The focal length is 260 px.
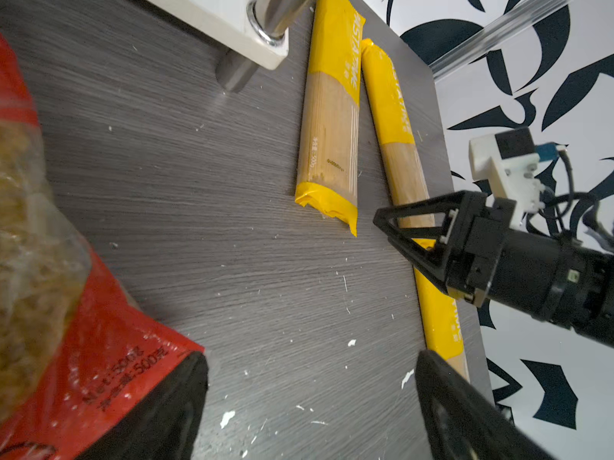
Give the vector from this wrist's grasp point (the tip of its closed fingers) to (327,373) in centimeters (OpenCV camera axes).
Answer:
(1.9, 7.9, 15.1)

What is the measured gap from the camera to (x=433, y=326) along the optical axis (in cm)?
36.1

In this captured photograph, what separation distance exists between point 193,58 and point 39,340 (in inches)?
8.03

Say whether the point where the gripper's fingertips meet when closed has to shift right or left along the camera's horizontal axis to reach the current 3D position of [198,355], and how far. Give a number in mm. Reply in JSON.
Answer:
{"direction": "left", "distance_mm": 38}

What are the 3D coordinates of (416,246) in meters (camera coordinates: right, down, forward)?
(0.095, 0.013, 0.221)

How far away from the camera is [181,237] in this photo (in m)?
0.18

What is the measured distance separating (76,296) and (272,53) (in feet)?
0.58

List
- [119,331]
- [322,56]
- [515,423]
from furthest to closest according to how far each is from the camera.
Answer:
[515,423] → [322,56] → [119,331]

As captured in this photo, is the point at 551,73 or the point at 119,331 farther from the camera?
the point at 551,73

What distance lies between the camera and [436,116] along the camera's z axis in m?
0.56

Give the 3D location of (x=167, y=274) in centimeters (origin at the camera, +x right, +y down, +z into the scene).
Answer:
(-9.3, 2.7, 17.4)

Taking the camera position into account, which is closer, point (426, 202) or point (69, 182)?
point (69, 182)

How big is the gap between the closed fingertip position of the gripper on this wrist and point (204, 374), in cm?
3.8

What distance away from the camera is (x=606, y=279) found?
6.38 inches

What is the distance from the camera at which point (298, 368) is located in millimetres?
228

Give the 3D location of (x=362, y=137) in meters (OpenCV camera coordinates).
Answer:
(0.079, -0.122, 0.357)

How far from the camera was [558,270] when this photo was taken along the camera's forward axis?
0.567ft

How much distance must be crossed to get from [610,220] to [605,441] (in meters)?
0.34

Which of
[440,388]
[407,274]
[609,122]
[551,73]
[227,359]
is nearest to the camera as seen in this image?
[440,388]

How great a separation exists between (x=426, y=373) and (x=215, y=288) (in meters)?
0.15

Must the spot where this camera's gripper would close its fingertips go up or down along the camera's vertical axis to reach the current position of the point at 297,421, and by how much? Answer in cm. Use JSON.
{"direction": "down", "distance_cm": 10.1}

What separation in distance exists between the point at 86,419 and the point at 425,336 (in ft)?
1.23

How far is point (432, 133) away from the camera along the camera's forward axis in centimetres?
52.5

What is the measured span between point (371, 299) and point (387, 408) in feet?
0.36

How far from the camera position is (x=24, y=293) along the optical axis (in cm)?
10.4

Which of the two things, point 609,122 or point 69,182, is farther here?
point 609,122

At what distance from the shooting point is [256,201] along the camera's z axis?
22.8cm
